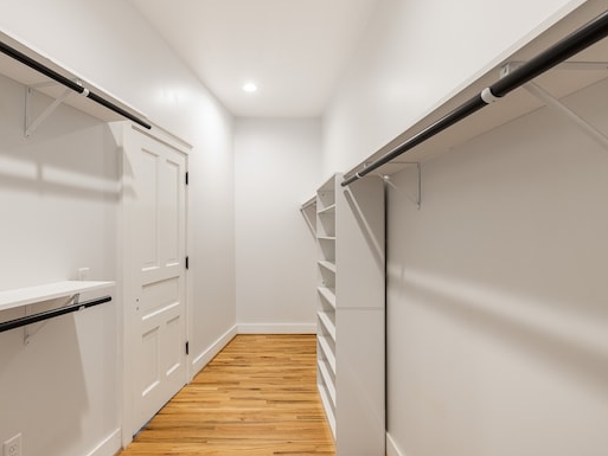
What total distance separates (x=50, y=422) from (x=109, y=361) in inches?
18.2

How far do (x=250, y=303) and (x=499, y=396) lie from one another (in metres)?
3.83

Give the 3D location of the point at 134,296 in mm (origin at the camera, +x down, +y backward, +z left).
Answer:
(463, -2225, 1143)

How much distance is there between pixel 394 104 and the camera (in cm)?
213

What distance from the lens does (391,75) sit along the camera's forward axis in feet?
7.11

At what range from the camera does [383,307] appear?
84.8 inches

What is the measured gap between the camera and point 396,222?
2.07 meters

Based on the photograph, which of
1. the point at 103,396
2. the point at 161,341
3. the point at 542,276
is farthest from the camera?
the point at 161,341

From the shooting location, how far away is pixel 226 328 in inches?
169

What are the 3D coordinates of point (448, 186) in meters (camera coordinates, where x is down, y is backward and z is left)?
(-0.17, -1.53, -0.60)

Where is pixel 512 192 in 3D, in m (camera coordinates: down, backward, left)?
(-0.11, -1.14, -0.64)

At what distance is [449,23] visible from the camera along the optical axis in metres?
1.47

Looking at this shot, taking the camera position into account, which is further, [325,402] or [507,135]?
[325,402]

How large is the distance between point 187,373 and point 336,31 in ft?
10.5

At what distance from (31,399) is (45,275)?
555 mm

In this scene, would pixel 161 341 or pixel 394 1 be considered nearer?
pixel 394 1

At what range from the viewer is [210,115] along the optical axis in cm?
384

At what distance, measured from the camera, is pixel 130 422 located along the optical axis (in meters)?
2.16

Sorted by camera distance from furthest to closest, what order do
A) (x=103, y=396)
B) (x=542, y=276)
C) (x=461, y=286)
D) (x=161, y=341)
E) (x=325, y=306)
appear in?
(x=325, y=306) > (x=161, y=341) > (x=103, y=396) > (x=461, y=286) > (x=542, y=276)

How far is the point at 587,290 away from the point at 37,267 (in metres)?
1.95

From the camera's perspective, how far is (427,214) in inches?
67.5

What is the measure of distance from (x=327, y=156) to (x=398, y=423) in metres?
3.14

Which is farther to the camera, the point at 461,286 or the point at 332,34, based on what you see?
the point at 332,34
